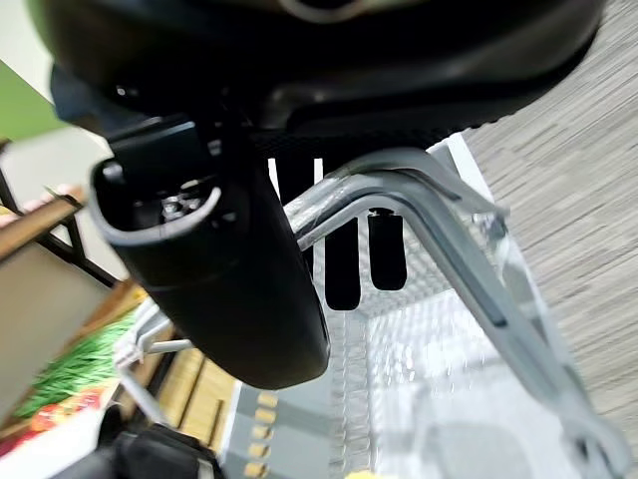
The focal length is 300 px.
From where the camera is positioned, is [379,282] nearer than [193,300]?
No

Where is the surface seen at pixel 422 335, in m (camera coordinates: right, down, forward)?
(0.143, 0.119, 0.416)

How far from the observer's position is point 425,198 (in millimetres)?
75

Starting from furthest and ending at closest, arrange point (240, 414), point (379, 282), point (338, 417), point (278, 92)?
point (338, 417), point (240, 414), point (379, 282), point (278, 92)

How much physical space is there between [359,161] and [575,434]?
0.107 metres

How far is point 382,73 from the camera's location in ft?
0.150

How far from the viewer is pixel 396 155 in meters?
0.075

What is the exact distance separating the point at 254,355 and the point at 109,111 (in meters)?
0.059

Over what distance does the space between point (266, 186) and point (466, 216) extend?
0.235ft

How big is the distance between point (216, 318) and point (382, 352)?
1.320ft

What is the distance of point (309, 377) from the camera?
92mm

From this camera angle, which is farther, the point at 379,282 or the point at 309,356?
the point at 379,282

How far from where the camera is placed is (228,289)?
6.0cm

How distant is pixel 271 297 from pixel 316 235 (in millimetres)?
27

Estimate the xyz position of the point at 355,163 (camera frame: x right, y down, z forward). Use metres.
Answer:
(0.010, -0.022, 0.078)

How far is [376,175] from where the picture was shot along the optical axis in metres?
0.077

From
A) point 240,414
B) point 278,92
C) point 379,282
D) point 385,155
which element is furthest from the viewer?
point 240,414

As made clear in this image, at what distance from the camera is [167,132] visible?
4.8 cm

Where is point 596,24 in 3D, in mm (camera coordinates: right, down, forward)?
(42, -34, 44)

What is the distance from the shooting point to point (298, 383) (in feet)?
0.299

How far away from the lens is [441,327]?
0.408 meters

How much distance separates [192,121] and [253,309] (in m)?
0.038

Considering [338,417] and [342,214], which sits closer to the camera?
[342,214]
